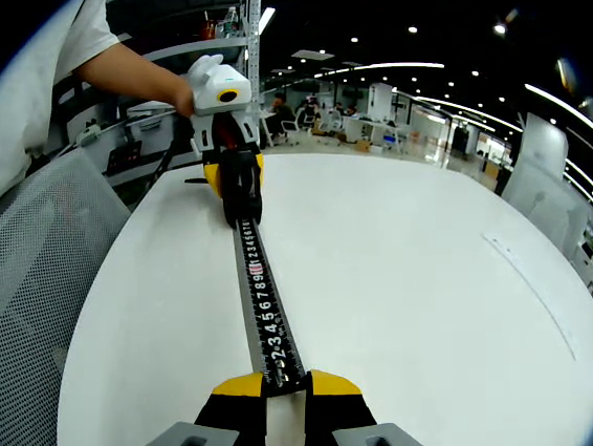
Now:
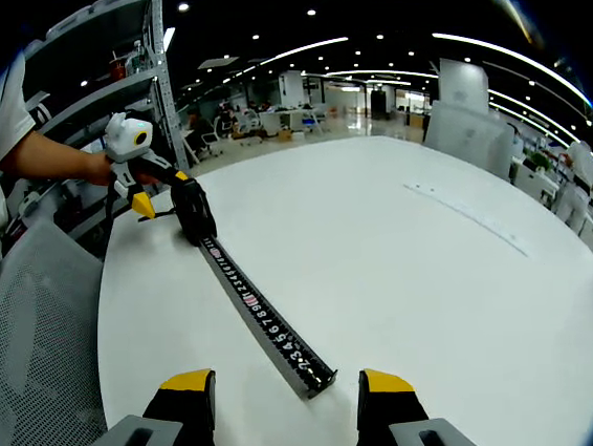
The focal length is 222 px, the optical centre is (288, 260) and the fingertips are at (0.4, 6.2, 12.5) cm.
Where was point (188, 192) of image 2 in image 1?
[238, 161]
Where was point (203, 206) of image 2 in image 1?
[253, 183]
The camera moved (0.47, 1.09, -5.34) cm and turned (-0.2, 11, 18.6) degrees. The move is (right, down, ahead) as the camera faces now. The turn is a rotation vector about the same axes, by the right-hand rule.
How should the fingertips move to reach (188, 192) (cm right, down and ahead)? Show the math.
In image 1: (238, 161)
Lens distortion: too large to triangulate
Estimated depth ≈ 28.4 cm
Right of the camera ≈ -14.3 cm
Down from the camera ≈ -9.7 cm
Offset = (right, down, depth) - fingertips = (-14.3, -9.7, 28.4) - (0.4, 6.2, 12.5) = (-14.7, -15.9, 15.9) cm
Is that point where the fingertips would close? no
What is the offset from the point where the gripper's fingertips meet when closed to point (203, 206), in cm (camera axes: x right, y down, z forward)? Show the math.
In image 1: (253, 183)
Lens distortion: too large to triangulate
Estimated depth ≈ 28.9 cm
Right of the camera ≈ -11.9 cm
Down from the camera ≈ -7.6 cm
Offset = (right, down, depth) - fingertips = (-11.9, -7.6, 28.9) - (0.4, 6.2, 12.5) = (-12.3, -13.8, 16.4) cm
Is that point where the fingertips would close? no
